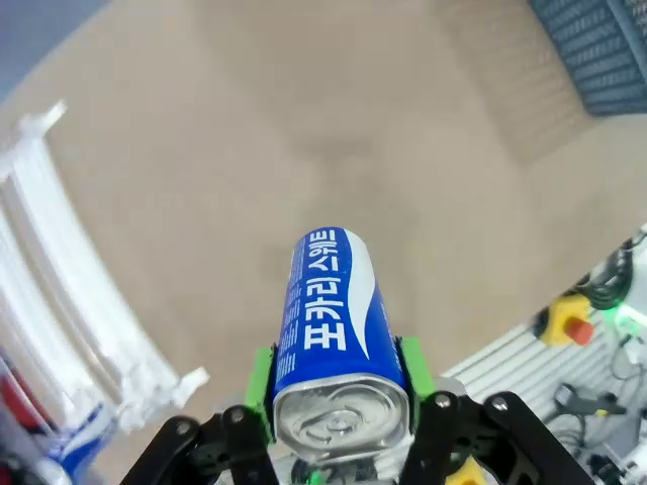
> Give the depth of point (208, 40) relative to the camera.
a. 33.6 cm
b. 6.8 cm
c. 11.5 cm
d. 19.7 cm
a
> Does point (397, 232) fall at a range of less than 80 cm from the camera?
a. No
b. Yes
b
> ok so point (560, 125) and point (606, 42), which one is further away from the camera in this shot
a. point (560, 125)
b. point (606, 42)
a
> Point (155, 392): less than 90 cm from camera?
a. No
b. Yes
b
